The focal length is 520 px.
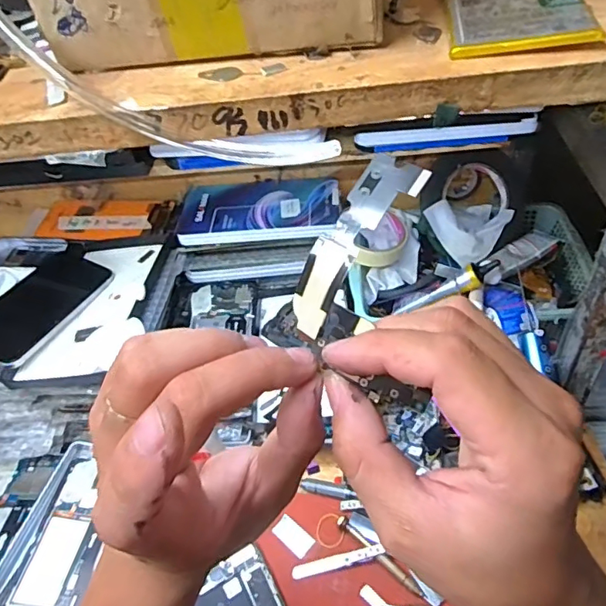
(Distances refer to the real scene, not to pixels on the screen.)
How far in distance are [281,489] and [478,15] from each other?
24.3cm

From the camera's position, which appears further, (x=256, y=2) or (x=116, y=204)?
(x=116, y=204)

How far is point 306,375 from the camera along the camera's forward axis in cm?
20.0

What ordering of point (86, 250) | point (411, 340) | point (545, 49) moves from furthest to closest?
point (86, 250), point (545, 49), point (411, 340)

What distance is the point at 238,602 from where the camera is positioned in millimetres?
443

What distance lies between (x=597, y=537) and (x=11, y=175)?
67.8 cm

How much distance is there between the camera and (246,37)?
0.256 meters

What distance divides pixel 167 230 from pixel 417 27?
42.0 centimetres

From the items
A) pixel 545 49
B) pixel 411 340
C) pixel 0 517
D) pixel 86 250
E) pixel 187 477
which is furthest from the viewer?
pixel 86 250

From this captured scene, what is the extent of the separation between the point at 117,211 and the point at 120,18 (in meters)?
0.422

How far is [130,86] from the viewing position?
0.863 feet

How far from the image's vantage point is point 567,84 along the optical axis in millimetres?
225

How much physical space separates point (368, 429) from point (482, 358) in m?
0.051

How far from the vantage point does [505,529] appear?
16.7 cm

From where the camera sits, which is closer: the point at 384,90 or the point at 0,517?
the point at 384,90

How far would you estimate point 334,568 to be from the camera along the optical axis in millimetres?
451

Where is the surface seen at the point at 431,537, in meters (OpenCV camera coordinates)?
(0.045, 0.081, 0.178)

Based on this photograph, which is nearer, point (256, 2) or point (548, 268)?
point (256, 2)

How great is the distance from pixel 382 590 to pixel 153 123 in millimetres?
397

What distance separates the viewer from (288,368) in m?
0.195

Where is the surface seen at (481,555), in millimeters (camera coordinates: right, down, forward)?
(61, 86, 174)

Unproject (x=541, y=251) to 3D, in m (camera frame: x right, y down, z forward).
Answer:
(0.285, -0.061, 0.604)

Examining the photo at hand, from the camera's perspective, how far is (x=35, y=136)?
254 mm
